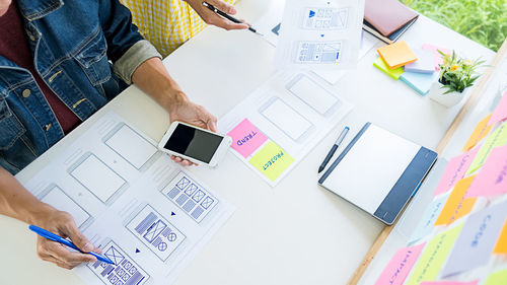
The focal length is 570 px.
I need to know which is larger in reality, the blue pen at pixel (65, 242) or the pink sticky note at pixel (455, 170).
A: the blue pen
B: the pink sticky note
Answer: A
Work out how long the blue sticky note at pixel (429, 218) is.
A: 8.3cm
B: 13.7cm
Answer: A
What is the longest measurement of the orange sticky note at pixel (456, 203)?
A: 14.1cm
B: 9.9cm
C: 6.9cm
Answer: C
